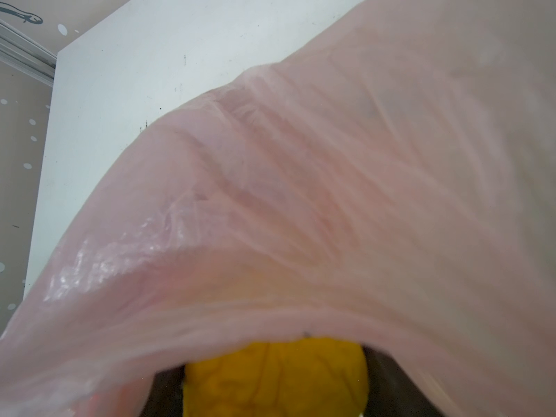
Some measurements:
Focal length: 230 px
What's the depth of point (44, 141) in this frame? Close to 437mm.
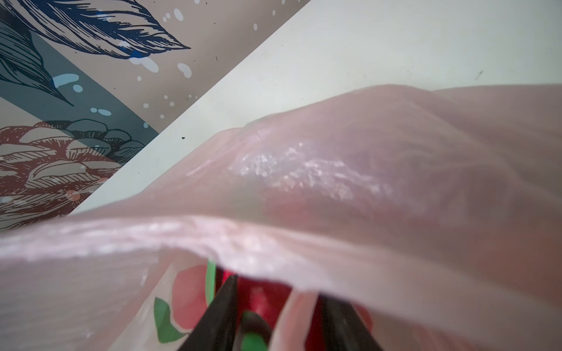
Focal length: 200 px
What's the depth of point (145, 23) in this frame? Close to 293mm.
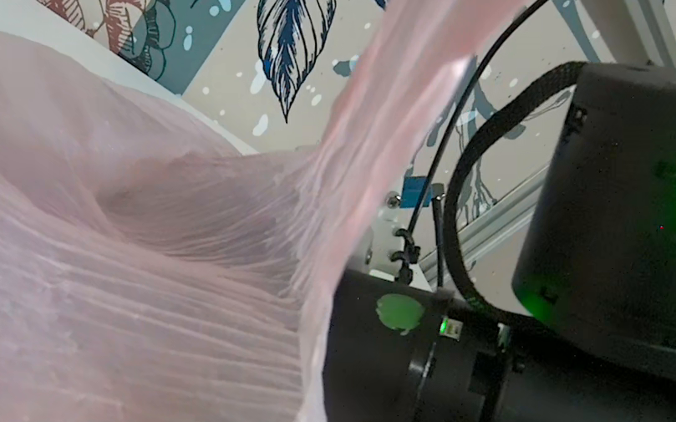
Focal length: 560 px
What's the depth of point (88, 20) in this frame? Close to 565mm.
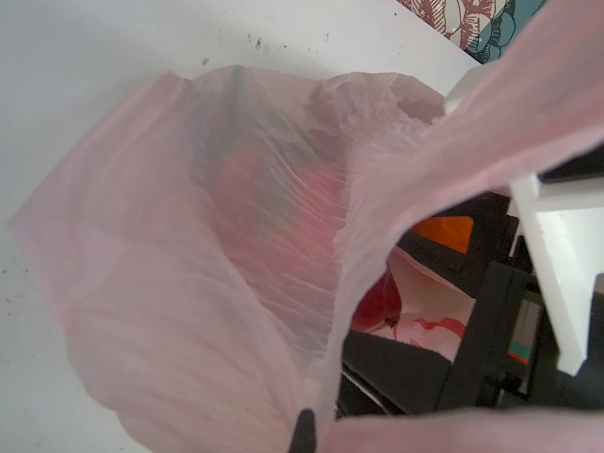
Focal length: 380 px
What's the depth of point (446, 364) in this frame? Close to 124mm.
